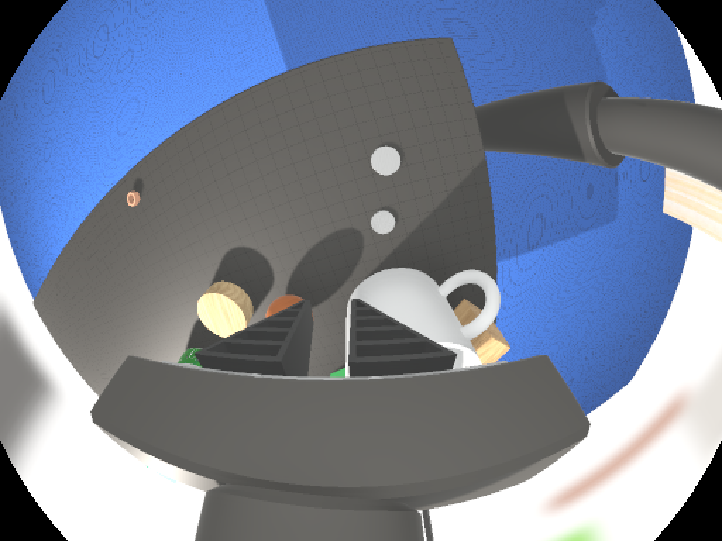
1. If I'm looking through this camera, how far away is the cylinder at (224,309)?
190 millimetres.
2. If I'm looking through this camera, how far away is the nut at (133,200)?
159 millimetres.
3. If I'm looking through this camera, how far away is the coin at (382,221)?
182 millimetres.
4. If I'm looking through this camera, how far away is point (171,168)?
153 millimetres.
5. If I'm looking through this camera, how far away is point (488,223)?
186 millimetres.
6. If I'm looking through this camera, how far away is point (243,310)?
194 millimetres.
